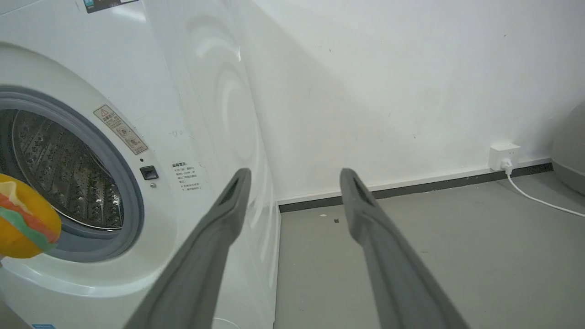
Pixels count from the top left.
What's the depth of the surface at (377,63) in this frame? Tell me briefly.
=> About 73.5 cm.
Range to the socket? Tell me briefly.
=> 82.0 cm or so.
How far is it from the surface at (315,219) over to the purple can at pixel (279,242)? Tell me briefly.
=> I'd need a view that shows the purple can, and this one doesn't.
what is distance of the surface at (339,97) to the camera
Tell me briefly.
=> The depth is 77.9 cm.
